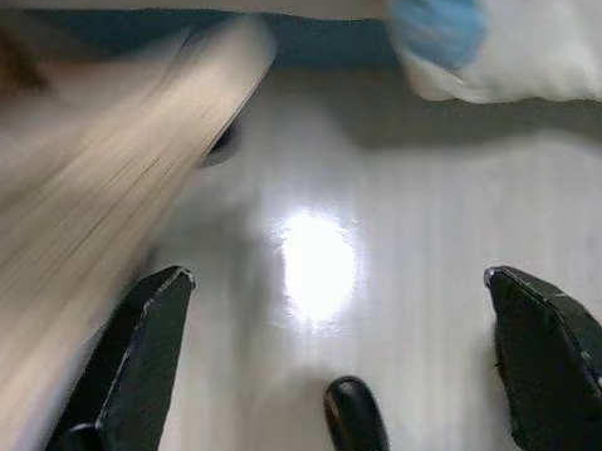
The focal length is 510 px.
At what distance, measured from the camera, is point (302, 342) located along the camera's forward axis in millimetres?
657

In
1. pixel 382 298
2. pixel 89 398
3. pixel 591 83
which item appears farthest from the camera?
pixel 382 298

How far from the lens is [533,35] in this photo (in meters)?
0.434

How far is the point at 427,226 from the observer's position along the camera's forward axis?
68.2 centimetres

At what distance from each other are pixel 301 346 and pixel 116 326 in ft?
1.930

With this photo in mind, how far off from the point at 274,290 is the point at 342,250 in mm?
101

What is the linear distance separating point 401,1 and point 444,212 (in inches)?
13.13

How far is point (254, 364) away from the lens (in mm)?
649

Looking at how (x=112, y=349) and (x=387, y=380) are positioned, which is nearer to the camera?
(x=112, y=349)

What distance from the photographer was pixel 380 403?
643 millimetres

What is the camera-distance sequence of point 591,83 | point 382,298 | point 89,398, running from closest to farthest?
point 89,398 < point 591,83 < point 382,298

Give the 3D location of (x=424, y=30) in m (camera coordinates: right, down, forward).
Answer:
(0.108, -0.170, 0.437)

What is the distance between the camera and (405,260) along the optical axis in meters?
0.669

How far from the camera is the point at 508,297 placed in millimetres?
103

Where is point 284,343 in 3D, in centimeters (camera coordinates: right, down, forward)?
(-2.0, 14.8, 65.5)

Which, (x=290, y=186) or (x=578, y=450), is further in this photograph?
(x=290, y=186)

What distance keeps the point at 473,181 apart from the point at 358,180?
154 mm

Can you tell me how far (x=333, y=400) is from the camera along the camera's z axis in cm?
60.7

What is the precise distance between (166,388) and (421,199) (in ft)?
2.023

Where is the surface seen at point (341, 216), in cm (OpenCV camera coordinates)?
(5.3, -1.2, 67.2)

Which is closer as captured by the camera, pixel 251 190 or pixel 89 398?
pixel 89 398

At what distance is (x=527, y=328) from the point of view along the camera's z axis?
0.310 feet
